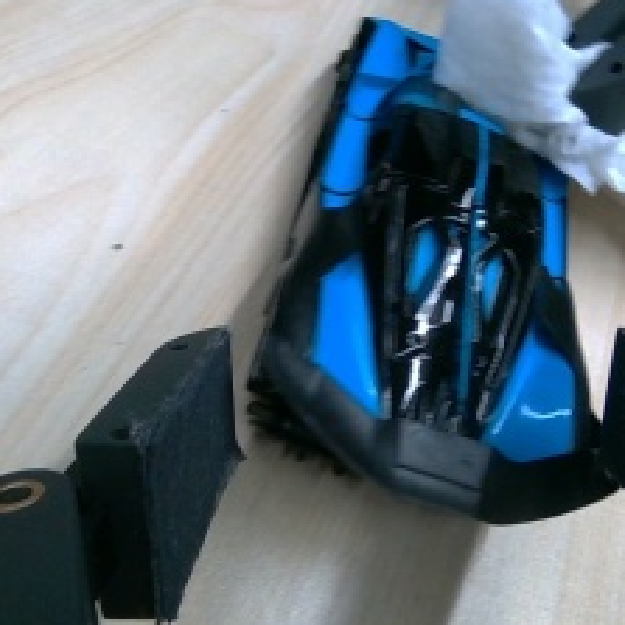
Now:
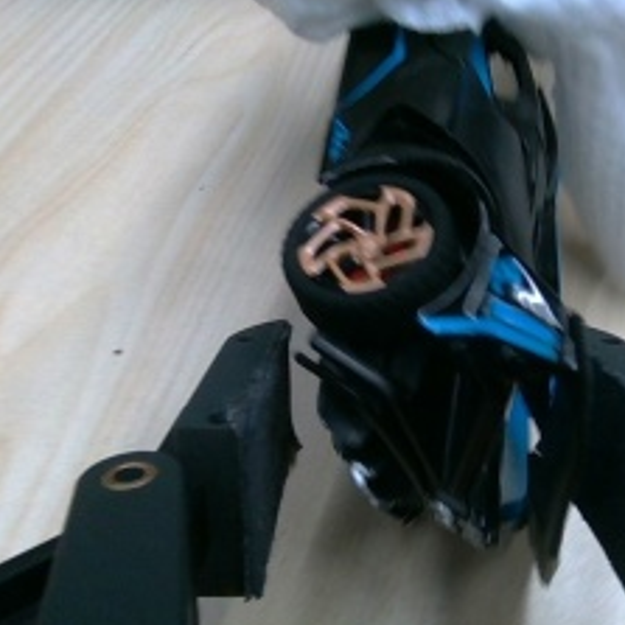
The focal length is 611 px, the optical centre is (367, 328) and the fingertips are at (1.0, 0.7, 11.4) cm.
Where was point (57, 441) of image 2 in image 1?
[39, 320]
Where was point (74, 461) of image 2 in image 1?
[55, 345]
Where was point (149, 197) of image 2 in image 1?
[169, 102]
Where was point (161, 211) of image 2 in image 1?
[180, 119]
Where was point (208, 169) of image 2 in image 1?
[233, 94]
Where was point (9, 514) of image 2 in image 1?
out of view
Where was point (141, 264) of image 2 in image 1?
[153, 166]
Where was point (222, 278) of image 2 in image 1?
[236, 205]
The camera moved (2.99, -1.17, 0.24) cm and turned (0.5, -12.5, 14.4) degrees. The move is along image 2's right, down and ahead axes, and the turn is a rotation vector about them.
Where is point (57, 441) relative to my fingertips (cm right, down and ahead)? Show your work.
In image 1: (39, 320)
Lens distortion: small
Corrected for the turn = (39, 320) rotated by (-0.5, 12.5, -14.4) degrees = (202, 385)
Shift in x = 202 − 57 = 145 px
Pixels from centre = 202 − 367 = -165 px
Depth = (focal length × move right − pixels from centre × move ahead) ÷ shift = (611 × 2.99 − (-165) × 0.24) ÷ 145 = (1826.89 − (-39.6)) ÷ 145 = 1866.49 ÷ 145 = 12.9 cm
Right of the camera = (x − centre x) × depth ÷ focal length = (57 − 367) × 12.9 ÷ 611 = -6.5 cm
Down from the camera = (y − centre y) × depth ÷ focal length = (441 − 328) × 12.9 ÷ 611 = 2.4 cm
Offset = (right, down, depth) − fingertips = (-6.5, 2.4, 12.9) − (1.0, 0.7, 11.4) = (-7.5, 1.7, 1.5) cm
Between the fingers? no
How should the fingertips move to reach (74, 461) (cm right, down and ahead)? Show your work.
In image 1: (55, 345)
Lens distortion: small
Corrected for the turn = (55, 345) rotated by (-0.5, 12.5, -14.4) degrees = (220, 404)
Shift in x = 220 − 74 = 146 px
Pixels from centre = 220 − 367 = -147 px
Depth = (focal length × move right − pixels from centre × move ahead) ÷ shift = (611 × 2.99 − (-147) × 0.24) ÷ 146 = (1826.89 − (-35.28)) ÷ 146 = 1862.17 ÷ 146 = 12.8 cm
Right of the camera = (x − centre x) × depth ÷ focal length = (74 − 367) × 12.8 ÷ 611 = -6.1 cm
Down from the camera = (y − centre y) × depth ÷ focal length = (461 − 328) × 12.8 ÷ 611 = 2.8 cm
Offset = (right, down, depth) − fingertips = (-6.1, 2.8, 12.8) − (1.0, 0.7, 11.4) = (-7.1, 2.1, 1.4) cm
Between the fingers? no
